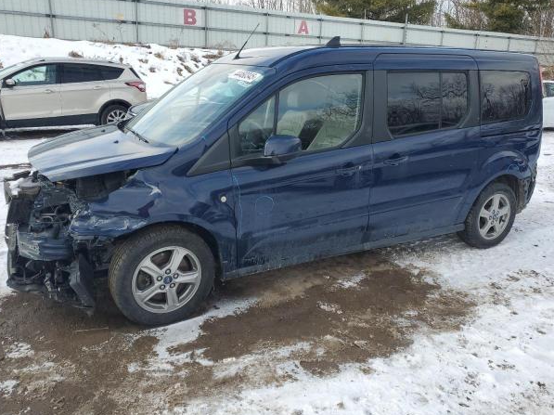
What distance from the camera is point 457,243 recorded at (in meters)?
5.19

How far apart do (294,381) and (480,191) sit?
2973 mm

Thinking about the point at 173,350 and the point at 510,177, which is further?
the point at 510,177

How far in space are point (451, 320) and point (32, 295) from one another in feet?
10.8

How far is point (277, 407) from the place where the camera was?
2645 mm

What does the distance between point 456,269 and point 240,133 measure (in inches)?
99.2

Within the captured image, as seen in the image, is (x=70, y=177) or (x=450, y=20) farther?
(x=450, y=20)

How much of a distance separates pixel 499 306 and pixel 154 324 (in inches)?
106

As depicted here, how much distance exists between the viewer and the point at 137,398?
8.84 feet

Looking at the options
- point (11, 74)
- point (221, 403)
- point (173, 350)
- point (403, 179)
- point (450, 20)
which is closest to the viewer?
point (221, 403)

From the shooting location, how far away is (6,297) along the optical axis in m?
3.74

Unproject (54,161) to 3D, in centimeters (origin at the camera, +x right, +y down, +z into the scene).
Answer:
(-158, -33, 337)

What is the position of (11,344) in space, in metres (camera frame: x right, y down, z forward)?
(-1.77, 0.92, 3.17)

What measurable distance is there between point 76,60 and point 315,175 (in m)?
9.27

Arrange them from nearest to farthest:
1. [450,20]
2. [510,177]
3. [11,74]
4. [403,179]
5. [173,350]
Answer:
[173,350]
[403,179]
[510,177]
[11,74]
[450,20]

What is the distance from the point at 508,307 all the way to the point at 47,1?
20.7m

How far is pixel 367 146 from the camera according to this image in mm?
3928

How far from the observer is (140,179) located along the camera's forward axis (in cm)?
316

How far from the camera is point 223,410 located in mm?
2607

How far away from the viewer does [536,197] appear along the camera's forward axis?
6954 millimetres

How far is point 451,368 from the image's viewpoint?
3041mm

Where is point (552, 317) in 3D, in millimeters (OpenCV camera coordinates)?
(2126, 844, 3708)

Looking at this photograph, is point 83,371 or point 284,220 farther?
point 284,220
